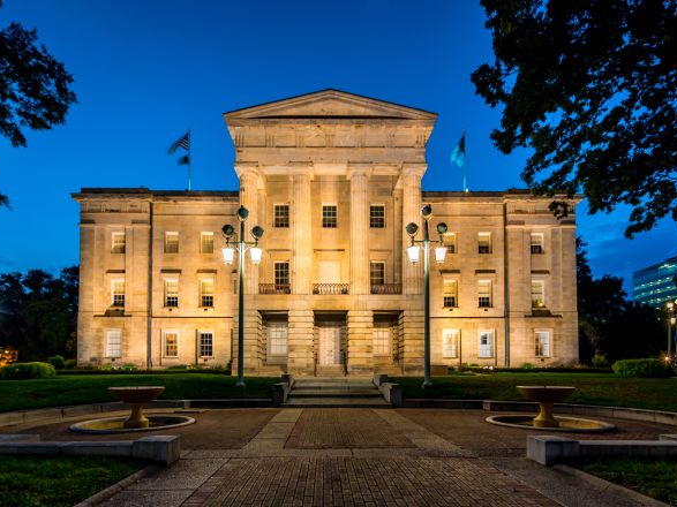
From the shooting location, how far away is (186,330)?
45683 mm

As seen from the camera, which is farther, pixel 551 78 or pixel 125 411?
pixel 125 411

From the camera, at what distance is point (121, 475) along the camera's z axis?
31.3 ft

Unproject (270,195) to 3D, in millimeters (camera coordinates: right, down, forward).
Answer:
(-5005, -4285, 42572)

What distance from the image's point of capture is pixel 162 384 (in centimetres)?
2478

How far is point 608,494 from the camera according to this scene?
8.68 metres

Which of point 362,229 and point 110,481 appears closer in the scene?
point 110,481

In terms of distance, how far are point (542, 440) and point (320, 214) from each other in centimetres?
3280

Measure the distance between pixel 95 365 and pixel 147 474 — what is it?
3800 centimetres

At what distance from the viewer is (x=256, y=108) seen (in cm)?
3863

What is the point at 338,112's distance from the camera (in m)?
38.9

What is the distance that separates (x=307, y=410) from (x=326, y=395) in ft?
13.5

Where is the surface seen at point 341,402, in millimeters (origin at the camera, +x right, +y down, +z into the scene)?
(136, 5937, 23066)

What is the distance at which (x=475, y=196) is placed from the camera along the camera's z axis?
46530mm

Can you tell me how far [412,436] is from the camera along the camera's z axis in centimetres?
1469

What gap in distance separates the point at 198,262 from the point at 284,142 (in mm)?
13331

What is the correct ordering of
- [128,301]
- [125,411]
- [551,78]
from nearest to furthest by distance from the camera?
[551,78], [125,411], [128,301]

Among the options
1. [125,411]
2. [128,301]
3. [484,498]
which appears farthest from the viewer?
[128,301]

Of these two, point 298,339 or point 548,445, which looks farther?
point 298,339

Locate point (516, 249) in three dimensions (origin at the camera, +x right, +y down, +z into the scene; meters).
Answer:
(14.12, -0.33, 46.28)

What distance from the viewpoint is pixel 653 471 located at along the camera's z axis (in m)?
9.71

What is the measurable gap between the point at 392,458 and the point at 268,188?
32766 millimetres

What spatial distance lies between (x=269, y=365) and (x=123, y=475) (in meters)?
30.8
